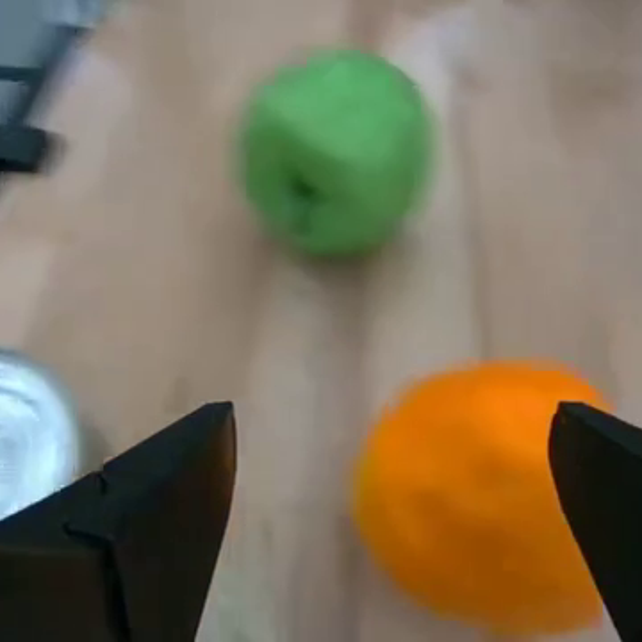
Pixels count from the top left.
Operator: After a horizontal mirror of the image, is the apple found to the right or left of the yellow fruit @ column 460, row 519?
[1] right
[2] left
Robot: 1
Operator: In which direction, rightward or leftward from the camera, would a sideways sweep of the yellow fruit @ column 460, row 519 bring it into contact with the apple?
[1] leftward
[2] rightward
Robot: 1
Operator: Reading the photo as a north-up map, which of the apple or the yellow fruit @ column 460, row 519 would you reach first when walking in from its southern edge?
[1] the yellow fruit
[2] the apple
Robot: 1
